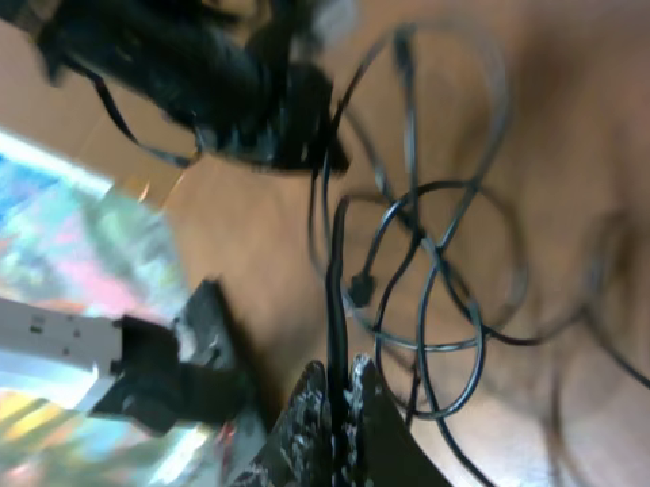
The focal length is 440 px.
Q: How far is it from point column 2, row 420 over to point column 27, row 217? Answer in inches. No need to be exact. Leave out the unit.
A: 22
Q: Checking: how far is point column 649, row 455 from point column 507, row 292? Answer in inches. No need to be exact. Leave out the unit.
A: 5
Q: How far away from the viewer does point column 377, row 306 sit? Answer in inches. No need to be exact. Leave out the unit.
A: 16
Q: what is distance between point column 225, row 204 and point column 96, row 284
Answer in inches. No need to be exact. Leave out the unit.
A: 18
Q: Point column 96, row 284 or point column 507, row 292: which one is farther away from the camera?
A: point column 96, row 284
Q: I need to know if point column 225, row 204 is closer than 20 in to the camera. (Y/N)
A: N
